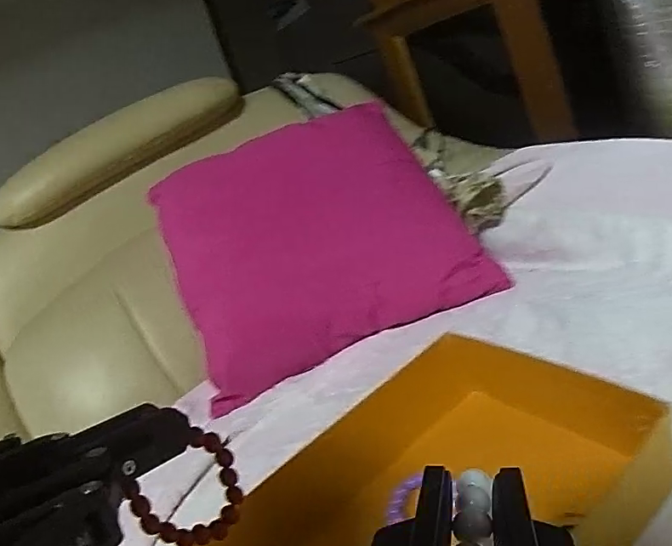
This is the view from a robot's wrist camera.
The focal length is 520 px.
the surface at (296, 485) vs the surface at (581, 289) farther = The surface at (581, 289).
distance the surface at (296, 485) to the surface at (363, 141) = 0.505 m.
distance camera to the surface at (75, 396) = 0.673 m.
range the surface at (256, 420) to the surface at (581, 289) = 0.381 m.
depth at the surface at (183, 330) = 0.708 m.
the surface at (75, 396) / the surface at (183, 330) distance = 0.191 m.
